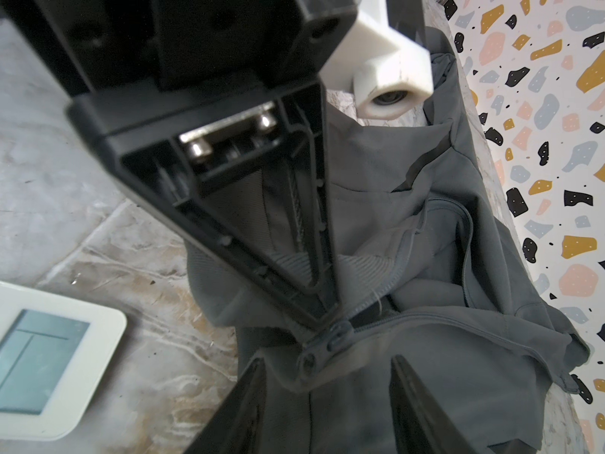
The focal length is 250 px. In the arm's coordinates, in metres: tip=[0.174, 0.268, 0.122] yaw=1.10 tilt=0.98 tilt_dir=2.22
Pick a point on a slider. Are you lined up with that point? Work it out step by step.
Slider: at (338, 333)
Going straight down, the gripper lands at: (243, 353)
Error right in the picture ≈ 0.004 m
Error up in the picture ≈ 0.011 m
Picture right, in the arm's axes = (cos(yaw), sin(yaw)) = (cos(1.10), sin(1.10)) = (0.454, 0.891)
Picture up, in the arm's axes = (-sin(yaw), cos(yaw)) = (-0.891, 0.454)
Move = error right × picture right + error up × picture up = 0.004 × (0.454, 0.891) + 0.011 × (-0.891, 0.454) = (-0.008, 0.009) m
New position = tip + move = (0.174, 0.268) + (-0.008, 0.009) = (0.166, 0.277) m
Distance to move = √((-0.008)² + 0.009²) = 0.012 m
Lined up (within 0.02 m)? 0.012 < 0.02, so yes
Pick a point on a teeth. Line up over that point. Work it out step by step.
Teeth: at (468, 252)
Going straight down, the gripper lands at: (243, 353)
Error right in the picture ≈ 0.268 m
Error up in the picture ≈ 0.103 m
Picture right, in the arm's axes = (cos(yaw), sin(yaw)) = (cos(1.10), sin(1.10)) = (0.454, 0.891)
Picture up, in the arm's axes = (-sin(yaw), cos(yaw)) = (-0.891, 0.454)
Move = error right × picture right + error up × picture up = 0.268 × (0.454, 0.891) + 0.103 × (-0.891, 0.454) = (0.030, 0.286) m
New position = tip + move = (0.174, 0.268) + (0.030, 0.286) = (0.204, 0.554) m
Distance to move = √(0.030² + 0.286²) = 0.288 m
Already lined up (within 0.02 m)? 0.288 ≥ 0.02, so no
